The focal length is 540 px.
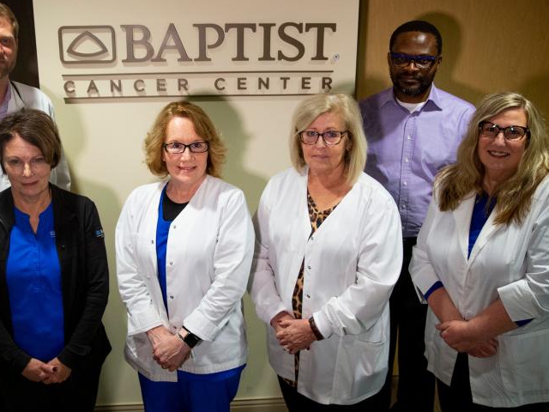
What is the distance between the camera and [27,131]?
1.67 metres

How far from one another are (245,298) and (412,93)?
3.93 feet

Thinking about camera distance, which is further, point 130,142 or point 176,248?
point 130,142

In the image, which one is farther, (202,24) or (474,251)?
(202,24)

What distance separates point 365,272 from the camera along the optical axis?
1.80m

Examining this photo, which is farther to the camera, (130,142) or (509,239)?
(130,142)

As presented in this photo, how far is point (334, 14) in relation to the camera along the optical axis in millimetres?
2249

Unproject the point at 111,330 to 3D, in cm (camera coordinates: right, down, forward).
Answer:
(-78, 60, 253)

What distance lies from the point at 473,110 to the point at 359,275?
0.89 m

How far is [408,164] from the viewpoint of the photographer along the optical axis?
2.20 m

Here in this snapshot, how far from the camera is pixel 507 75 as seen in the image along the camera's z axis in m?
2.59

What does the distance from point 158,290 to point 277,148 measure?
0.89 m

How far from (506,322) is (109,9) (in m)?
1.86

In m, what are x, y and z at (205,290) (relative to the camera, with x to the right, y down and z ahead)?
(-0.24, 0.29, 1.85)

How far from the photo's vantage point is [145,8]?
2.14 meters

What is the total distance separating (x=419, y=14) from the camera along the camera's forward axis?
2.44 metres

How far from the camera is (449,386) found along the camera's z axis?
78.5 inches

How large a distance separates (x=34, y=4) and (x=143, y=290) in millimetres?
1241

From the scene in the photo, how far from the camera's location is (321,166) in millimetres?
1810

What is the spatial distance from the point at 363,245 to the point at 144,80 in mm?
1146

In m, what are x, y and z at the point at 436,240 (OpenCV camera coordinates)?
(0.55, 0.12, 1.90)
